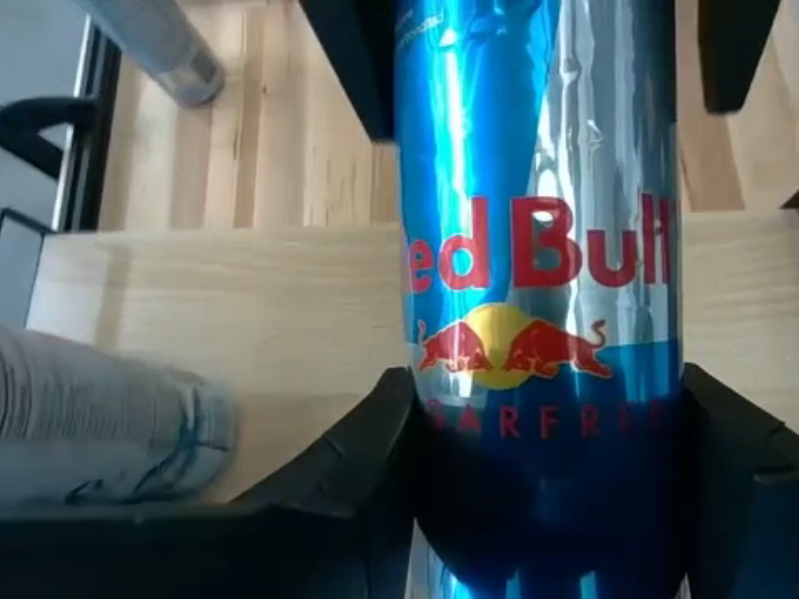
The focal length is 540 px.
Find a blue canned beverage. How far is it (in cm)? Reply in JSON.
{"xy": [538, 94], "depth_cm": 7.8}
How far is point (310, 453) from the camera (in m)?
0.070
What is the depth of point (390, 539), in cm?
6.0
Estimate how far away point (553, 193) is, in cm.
7.8
